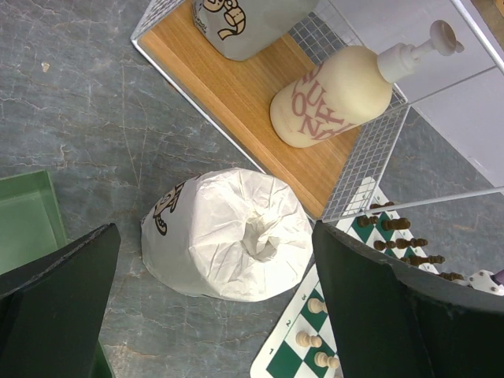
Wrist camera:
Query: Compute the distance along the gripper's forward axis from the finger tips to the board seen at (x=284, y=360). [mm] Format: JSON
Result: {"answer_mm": 10}
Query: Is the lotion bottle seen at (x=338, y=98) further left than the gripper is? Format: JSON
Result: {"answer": false}
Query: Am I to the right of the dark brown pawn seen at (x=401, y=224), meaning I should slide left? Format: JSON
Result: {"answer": false}
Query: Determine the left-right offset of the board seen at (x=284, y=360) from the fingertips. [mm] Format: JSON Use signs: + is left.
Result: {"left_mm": -72}
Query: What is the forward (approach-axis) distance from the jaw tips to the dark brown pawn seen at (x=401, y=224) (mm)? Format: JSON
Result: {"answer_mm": 186}
